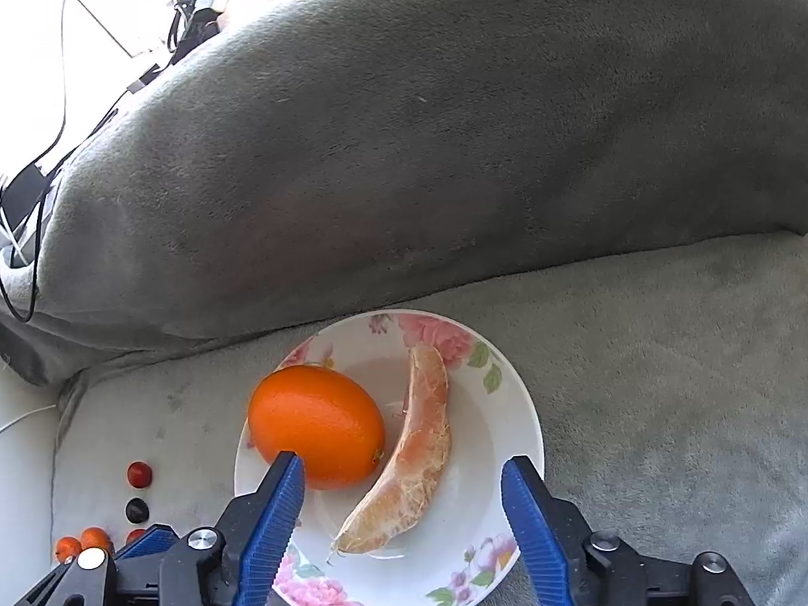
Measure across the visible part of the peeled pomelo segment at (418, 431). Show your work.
Physical span ≈ 10.3 cm
Opposite edges: (371, 551), (445, 365)
Span in the image = √((445 - 371)² + (551 - 365)²) = 200 px
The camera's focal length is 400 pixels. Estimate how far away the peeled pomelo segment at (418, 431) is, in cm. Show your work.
Distance from the camera = focal length · physical span / span in the image = 400 · 10.3 / 200 = 20.6 cm
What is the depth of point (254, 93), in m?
0.125
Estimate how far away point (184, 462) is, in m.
0.292
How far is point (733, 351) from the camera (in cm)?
17.0
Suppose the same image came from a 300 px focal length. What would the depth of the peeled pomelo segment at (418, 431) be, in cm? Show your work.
Distance from the camera = focal length · physical span / span in the image = 300 · 10.3 / 200 = 15.4 cm
